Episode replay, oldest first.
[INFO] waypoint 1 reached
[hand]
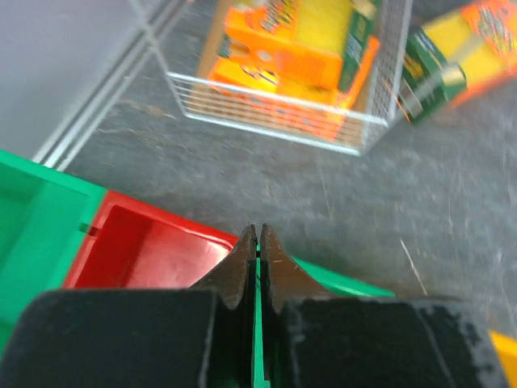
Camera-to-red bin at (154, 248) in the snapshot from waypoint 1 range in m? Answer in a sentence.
From the lens, the red bin at (154, 248) in the snapshot from waypoint 1 is about 0.316 m away.
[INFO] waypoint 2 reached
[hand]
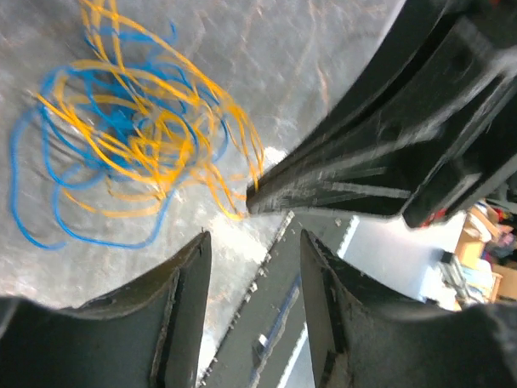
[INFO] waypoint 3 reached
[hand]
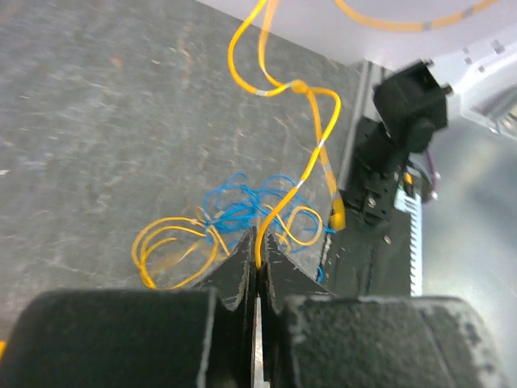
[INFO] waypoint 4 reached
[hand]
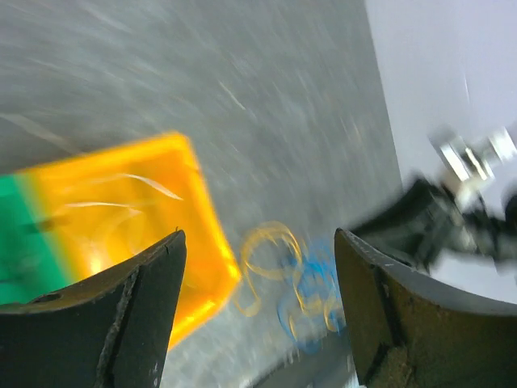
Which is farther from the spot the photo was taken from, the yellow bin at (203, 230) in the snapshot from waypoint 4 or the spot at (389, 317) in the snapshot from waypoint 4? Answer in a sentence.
Depth comparison of the yellow bin at (203, 230) in the snapshot from waypoint 4 and the spot at (389, 317) in the snapshot from waypoint 4: the farther is the yellow bin at (203, 230) in the snapshot from waypoint 4.
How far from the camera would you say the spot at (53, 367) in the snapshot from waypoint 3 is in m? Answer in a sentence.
The distance between the lens and the spot at (53, 367) in the snapshot from waypoint 3 is 0.029 m.
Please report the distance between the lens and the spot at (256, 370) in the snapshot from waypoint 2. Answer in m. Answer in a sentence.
The distance between the lens and the spot at (256, 370) in the snapshot from waypoint 2 is 0.341 m.
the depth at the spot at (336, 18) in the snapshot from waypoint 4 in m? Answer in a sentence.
The estimated depth of the spot at (336, 18) in the snapshot from waypoint 4 from the camera is 0.644 m.
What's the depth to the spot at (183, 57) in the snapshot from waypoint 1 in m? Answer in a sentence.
The z-distance from the camera to the spot at (183, 57) in the snapshot from waypoint 1 is 0.367 m.
